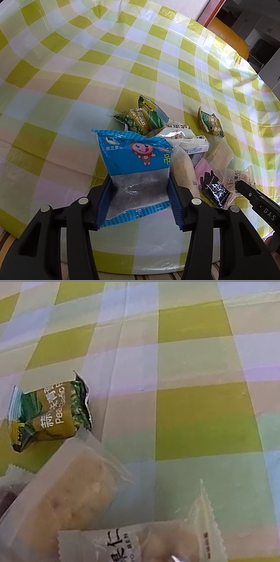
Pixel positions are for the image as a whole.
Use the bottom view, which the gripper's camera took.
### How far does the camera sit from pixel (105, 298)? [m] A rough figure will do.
0.32 meters

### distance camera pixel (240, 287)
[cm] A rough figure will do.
28 centimeters

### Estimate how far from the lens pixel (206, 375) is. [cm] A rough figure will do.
21 centimeters

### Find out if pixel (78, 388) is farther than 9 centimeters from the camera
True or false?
true

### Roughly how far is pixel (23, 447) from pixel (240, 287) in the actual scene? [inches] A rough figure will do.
9 inches

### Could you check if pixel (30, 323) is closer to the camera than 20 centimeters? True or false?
false

